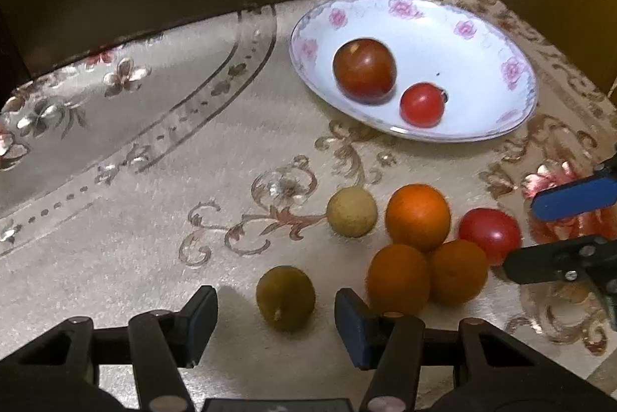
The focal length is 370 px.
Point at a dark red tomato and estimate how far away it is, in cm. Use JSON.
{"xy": [363, 66], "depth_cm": 20.7}
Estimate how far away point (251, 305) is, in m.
0.17
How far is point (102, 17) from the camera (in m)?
0.27
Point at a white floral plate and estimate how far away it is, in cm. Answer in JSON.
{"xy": [443, 45], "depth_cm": 26.5}
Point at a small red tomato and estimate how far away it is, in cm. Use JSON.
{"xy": [493, 230], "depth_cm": 15.9}
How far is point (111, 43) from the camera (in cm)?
28.7
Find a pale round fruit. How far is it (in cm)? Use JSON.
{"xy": [352, 212], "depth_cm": 17.8}
